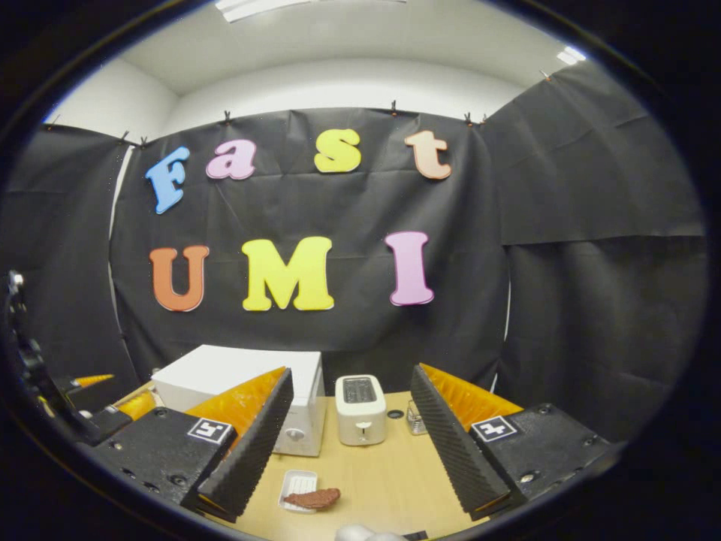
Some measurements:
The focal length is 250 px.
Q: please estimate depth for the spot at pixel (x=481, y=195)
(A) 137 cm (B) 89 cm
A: B
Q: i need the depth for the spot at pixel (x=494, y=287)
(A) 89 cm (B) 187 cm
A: A
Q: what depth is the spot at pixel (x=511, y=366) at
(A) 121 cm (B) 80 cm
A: B
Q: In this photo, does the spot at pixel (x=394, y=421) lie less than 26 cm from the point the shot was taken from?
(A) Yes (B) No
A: B
